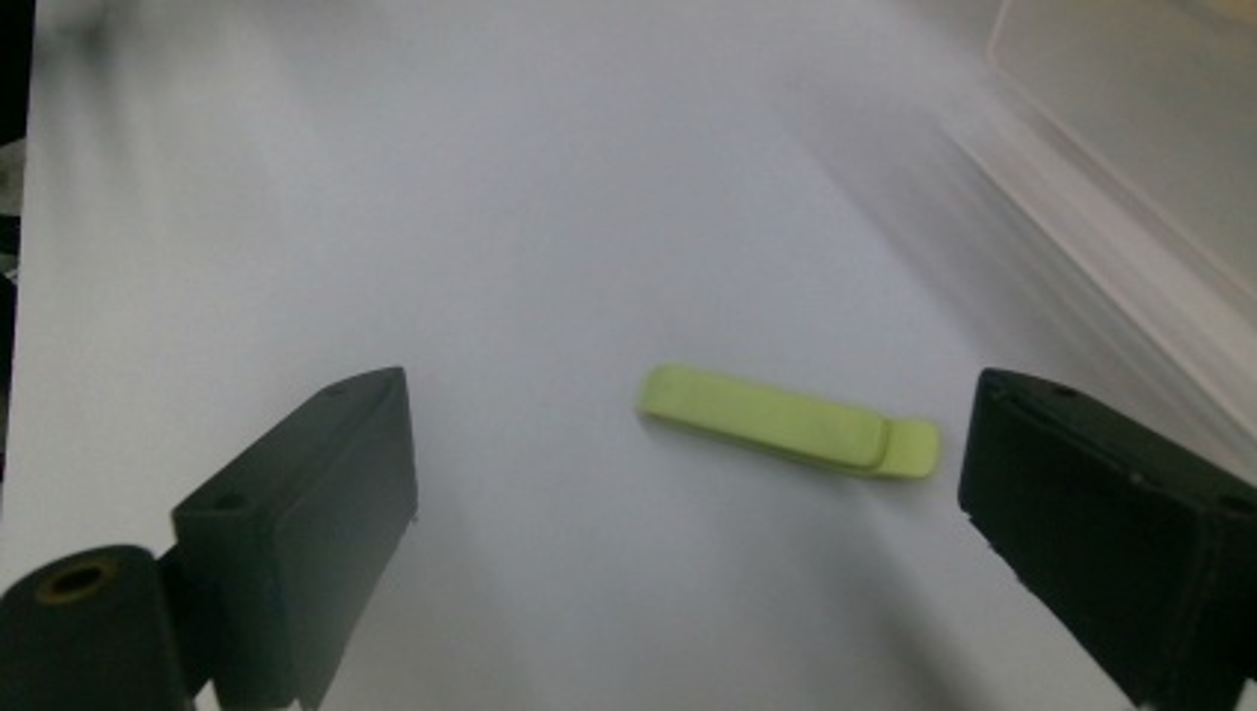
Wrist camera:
Longest side of the small flat yellow-green plastic clip located at (790, 419) — how long? Tell me briefly.
Answer:
At its longest, the small flat yellow-green plastic clip located at (790, 419) measures roughly 6.6 cm.
width of the small flat yellow-green plastic clip located at (790, 419)? Tell me briefly.
Answer:
The breadth of the small flat yellow-green plastic clip located at (790, 419) is about 1.4 cm.
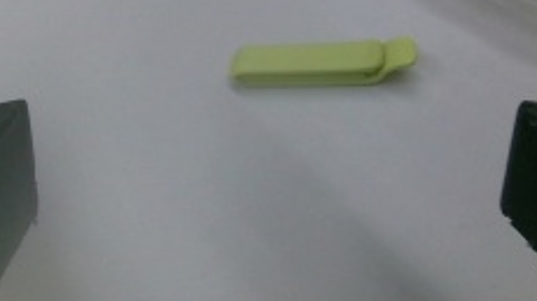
Longest side of the green clip located at (325, 59) — how long? Tell me briefly.
Answer:
At its longest, the green clip located at (325, 59) measures roughly 6.6 cm.
width of the green clip located at (325, 59)? Tell me briefly.
Answer:
The breadth of the green clip located at (325, 59) is about 1.5 cm.
